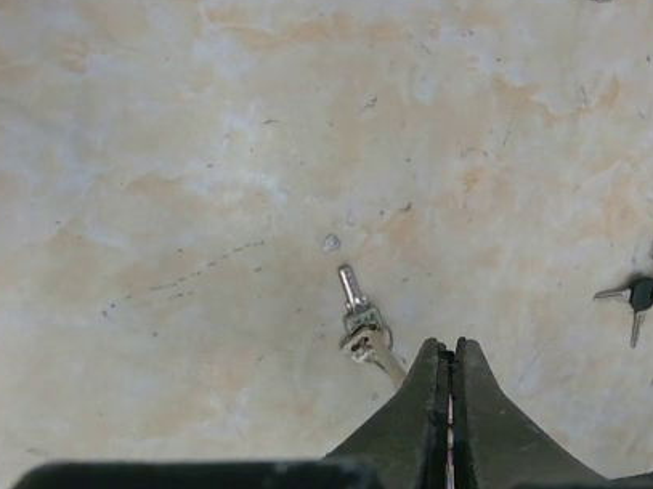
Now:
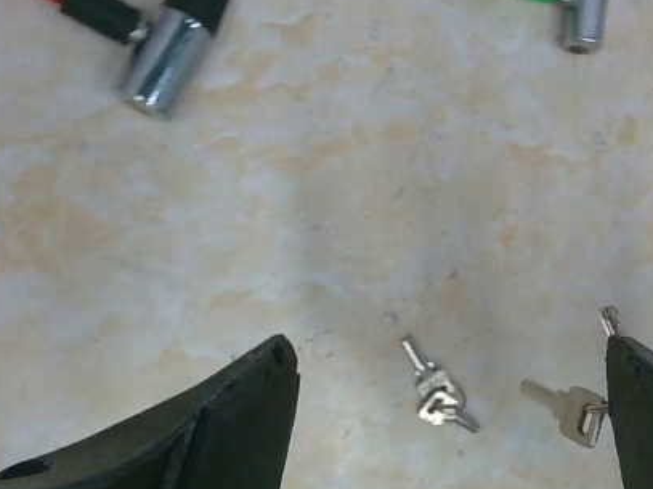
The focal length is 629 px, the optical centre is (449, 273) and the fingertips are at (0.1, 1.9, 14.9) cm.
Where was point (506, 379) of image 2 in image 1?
[435, 327]
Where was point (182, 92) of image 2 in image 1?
out of view
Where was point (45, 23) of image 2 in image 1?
out of view
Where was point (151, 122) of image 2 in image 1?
out of view
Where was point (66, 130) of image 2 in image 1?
out of view
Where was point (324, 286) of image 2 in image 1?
[267, 191]
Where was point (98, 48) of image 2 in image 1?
out of view
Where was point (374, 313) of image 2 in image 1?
[316, 232]
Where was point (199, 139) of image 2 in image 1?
out of view
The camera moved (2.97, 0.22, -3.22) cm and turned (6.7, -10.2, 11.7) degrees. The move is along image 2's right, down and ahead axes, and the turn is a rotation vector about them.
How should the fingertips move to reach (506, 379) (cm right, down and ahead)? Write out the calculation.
In image 1: (435, 327)
Lens distortion: small
With the camera's turn undone = (435, 327) rotated by (-6.7, 10.2, -11.7) degrees = (567, 393)
Parallax in x = 567 - 506 = 61 px
Pixels from centre = 567 - 449 = 118 px
Depth = (focal length × move right - pixels from centre × move ahead) / parallax = (629 × 2.97 - 118 × (-3.22)) / 61 = (1868.13 - (-379.96)) / 61 = 2248.09 / 61 = 36.9 cm
Right of the camera = (x - centre x) × depth / focal length = (506 - 449) × 36.9 / 629 = 3.3 cm
Down from the camera = (y - centre y) × depth / focal length = (379 - 273) × 36.9 / 629 = 6.2 cm
Offset = (right, down, depth) - fingertips = (3.3, 6.2, 36.9) - (0.1, 1.9, 14.9) = (3.2, 4.3, 22.0) cm
Between the fingers? no
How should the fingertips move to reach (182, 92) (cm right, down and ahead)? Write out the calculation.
In image 1: out of view, so can't triangulate
Depth ≈ 26.0 cm
Right of the camera ≈ -11.2 cm
Down from the camera ≈ -7.6 cm
Offset = (right, down, depth) - fingertips = (-11.2, -7.6, 26.0) - (0.1, 1.9, 14.9) = (-11.3, -9.5, 11.1) cm
Between the fingers? no
